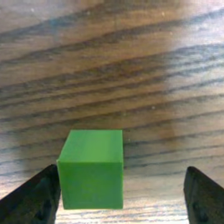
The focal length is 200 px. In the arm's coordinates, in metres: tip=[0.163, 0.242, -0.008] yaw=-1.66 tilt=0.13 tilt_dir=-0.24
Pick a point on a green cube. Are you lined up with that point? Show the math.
Green cube: at (91, 169)
Going straight down, the gripper lands at: (120, 176)
Error right in the image ≈ -0.012 m
Error up in the image ≈ 0.016 m
Image right, in the arm's axes = (cos(yaw), sin(yaw)) = (cos(-1.66), sin(-1.66)) = (-0.089, -0.996)
Image up, in the arm's axes = (-sin(yaw), cos(yaw)) = (0.996, -0.089)
Move = error right · image right + error up · image up = -0.012 · (-0.089, -0.996) + 0.016 · (0.996, -0.089) = (0.017, 0.011) m
Target = tip + move = (0.163, 0.242) + (0.017, 0.011) = (0.180, 0.253) m
Length of the move = √(0.017² + 0.011²) = 0.02025 m
Lined up (within 0.02 m)? 0.02025 ≥ 0.02, so no
